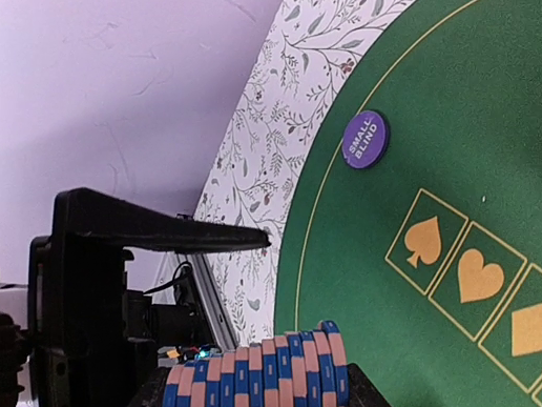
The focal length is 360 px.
| camera depth of the surface at (252, 16) | 49.0 centimetres |
| the surface at (210, 113) depth estimate | 55.7 centimetres |
| the surface at (224, 366) depth | 8.1 centimetres |
| the surface at (283, 83)/the surface at (400, 296) farther from lens | the surface at (283, 83) |
